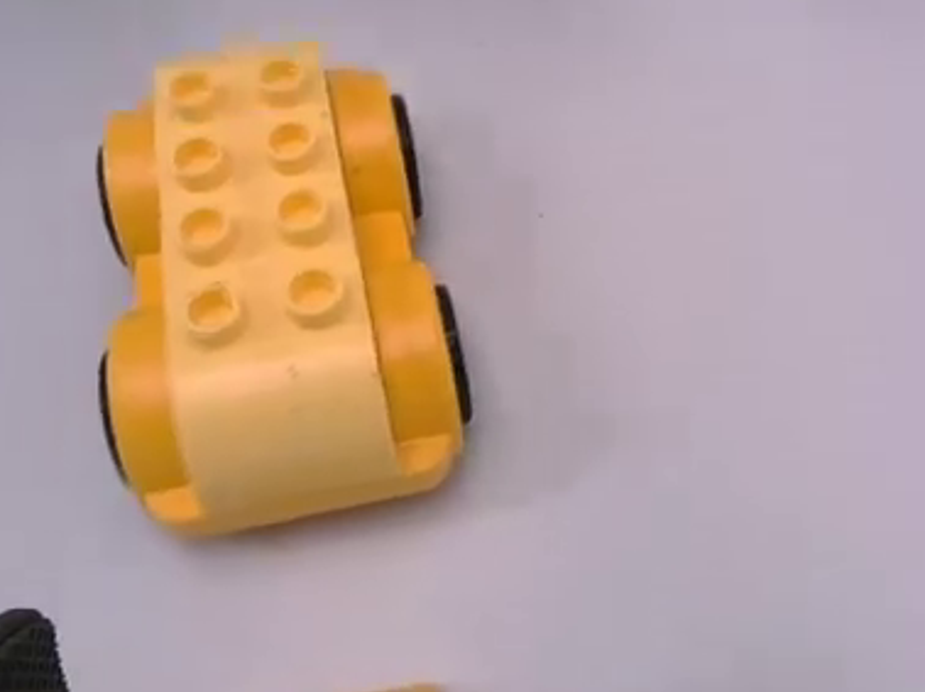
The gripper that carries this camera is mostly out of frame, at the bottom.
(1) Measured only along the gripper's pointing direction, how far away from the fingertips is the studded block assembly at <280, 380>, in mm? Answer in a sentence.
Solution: Ignoring sideways offset, the studded block assembly at <280, 380> is ahead of the fingertips along the gripper's axis by 57 mm.
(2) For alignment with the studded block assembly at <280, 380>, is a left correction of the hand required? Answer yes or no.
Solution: yes
